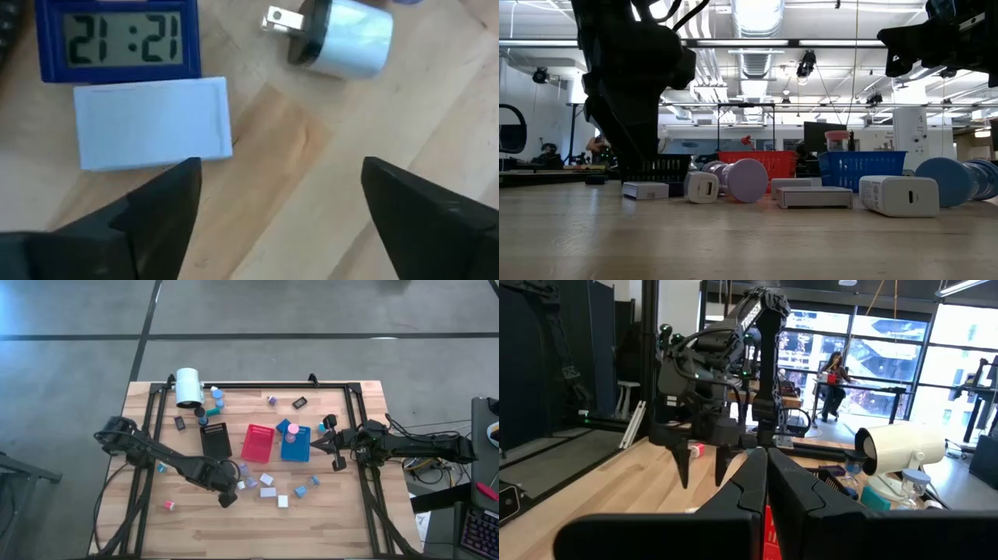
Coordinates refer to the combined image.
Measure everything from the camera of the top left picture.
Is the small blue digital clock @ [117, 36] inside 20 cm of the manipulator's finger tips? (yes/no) Yes
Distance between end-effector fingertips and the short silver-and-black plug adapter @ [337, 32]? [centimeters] 5.6
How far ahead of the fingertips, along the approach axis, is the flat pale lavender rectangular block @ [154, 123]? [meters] 0.016
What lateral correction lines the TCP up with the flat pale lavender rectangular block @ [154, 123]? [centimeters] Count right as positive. -5.1
